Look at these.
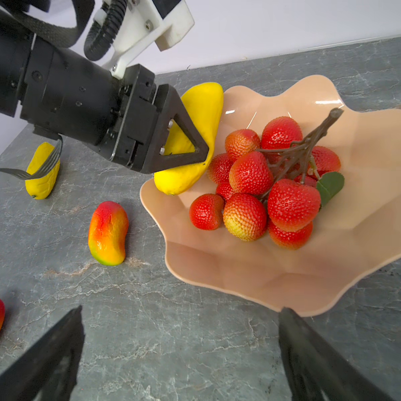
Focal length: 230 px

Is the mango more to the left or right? Left.
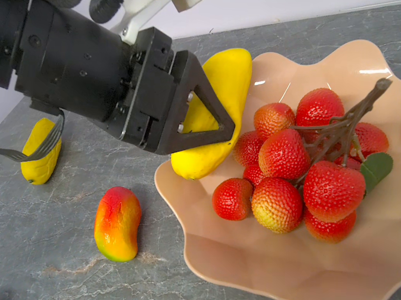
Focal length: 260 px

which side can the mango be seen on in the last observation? Left.
